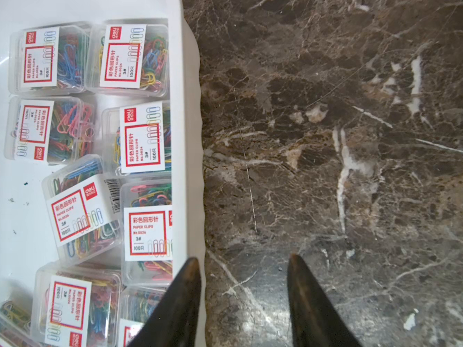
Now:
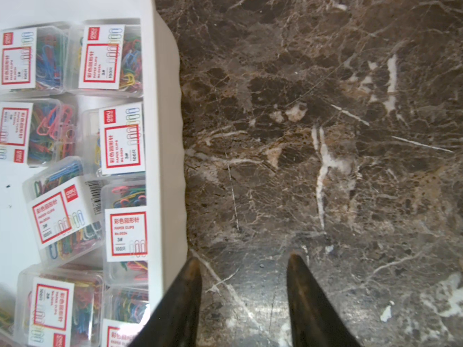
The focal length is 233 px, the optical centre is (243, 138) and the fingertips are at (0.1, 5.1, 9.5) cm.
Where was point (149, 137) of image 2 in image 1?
[175, 136]
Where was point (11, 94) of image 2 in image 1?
[32, 92]
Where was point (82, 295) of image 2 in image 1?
[99, 294]
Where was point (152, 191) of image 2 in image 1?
[177, 190]
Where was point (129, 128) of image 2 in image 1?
[150, 127]
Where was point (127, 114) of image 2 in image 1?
[148, 112]
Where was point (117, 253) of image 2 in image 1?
[136, 252]
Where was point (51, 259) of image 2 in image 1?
[68, 257]
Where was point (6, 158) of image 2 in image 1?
[26, 155]
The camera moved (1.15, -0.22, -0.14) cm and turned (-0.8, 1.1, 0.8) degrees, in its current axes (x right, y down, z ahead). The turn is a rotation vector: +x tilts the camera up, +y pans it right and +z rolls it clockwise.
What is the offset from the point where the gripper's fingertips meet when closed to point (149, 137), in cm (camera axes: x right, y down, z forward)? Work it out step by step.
Same point in image 1: (175, 136)
Lens distortion: small
Corrected for the turn = (175, 136) rotated by (0.8, -1.1, -0.8) degrees = (170, 134)
Disparity in x = 170 − 149 = 21 px
Pixels from centre = 170 − 243 = -73 px
Depth = (focal length × move right − pixels from centre × move ahead) / disparity = (233 × 1.15 − (-73) × (-0.14)) / 21 = (267.95 − 10.22) / 21 = 257.73 / 21 = 12.3 cm
Right of the camera = (x − centre x) × depth / focal length = (149 − 243) × 12.3 / 233 = -5.0 cm
Down from the camera = (y − centre y) × depth / focal length = (137 − 138) × 12.3 / 233 = -0.1 cm
Offset = (right, down, depth) − fingertips = (-5.0, -0.1, 12.3) − (0.1, 5.1, 9.5) = (-5.1, -5.2, 2.8) cm
If I closed now, would that point be between the fingertips? no
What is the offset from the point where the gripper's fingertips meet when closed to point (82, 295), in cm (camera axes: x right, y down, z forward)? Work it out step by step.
Same point in image 1: (99, 294)
Lens distortion: small
Corrected for the turn = (99, 294) rotated by (0.8, -1.1, -0.8) degrees = (96, 293)
Disparity in x = 96 − 82 = 14 px
Pixels from centre = 96 − 243 = -147 px
Depth = (focal length × move right − pixels from centre × move ahead) / disparity = (233 × 1.15 − (-147) × (-0.14)) / 14 = (267.95 − 20.58) / 14 = 247.37 / 14 = 17.7 cm
Right of the camera ≈ -12.3 cm
Down from the camera ≈ 11.2 cm
Offset = (right, down, depth) − fingertips = (-12.3, 11.2, 17.7) − (0.1, 5.1, 9.5) = (-12.4, 6.1, 8.2) cm
If I closed now, would that point be between the fingertips? no
